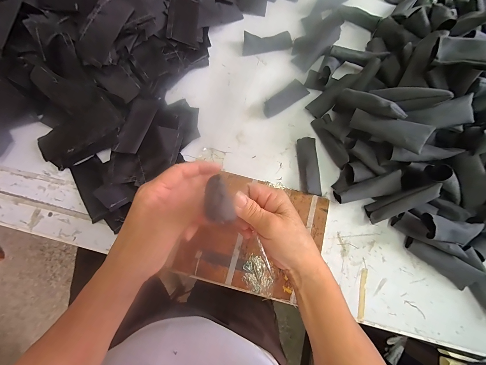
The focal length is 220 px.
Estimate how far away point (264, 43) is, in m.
0.459
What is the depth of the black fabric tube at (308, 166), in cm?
39.0
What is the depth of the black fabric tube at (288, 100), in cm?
43.7
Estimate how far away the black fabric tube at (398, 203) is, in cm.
34.7
